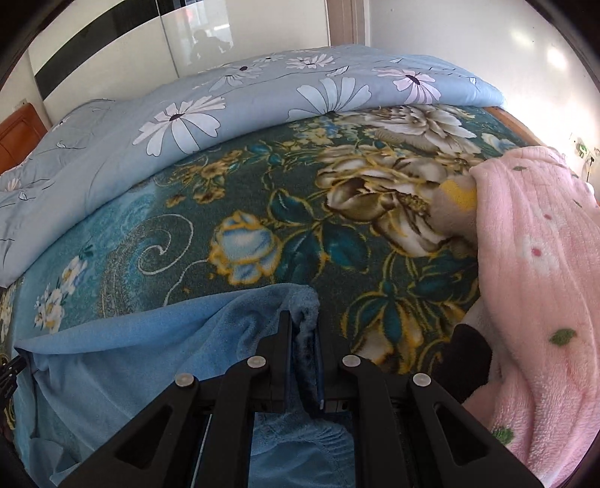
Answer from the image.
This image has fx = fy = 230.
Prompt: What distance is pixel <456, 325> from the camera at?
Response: 0.137 m

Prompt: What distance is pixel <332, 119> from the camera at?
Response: 0.336 m

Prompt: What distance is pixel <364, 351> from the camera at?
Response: 0.146 m

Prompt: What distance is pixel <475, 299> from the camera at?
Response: 0.150 m

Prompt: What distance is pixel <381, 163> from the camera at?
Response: 0.254 m

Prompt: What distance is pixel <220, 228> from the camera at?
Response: 0.228 m

